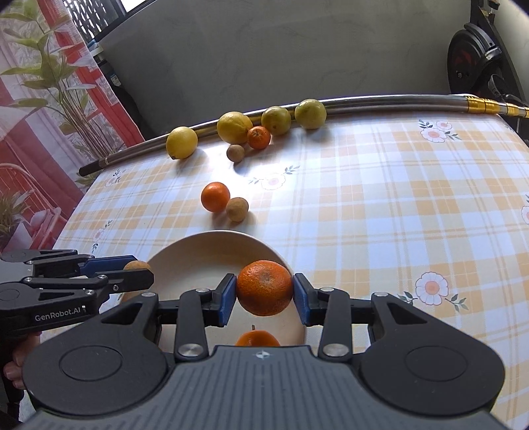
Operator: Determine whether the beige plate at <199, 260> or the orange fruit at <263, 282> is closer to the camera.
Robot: the orange fruit
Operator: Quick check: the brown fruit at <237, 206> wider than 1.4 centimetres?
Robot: yep
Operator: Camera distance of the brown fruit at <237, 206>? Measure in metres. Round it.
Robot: 0.27 metres
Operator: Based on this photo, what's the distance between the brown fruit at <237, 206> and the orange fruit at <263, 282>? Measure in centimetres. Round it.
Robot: 15 centimetres
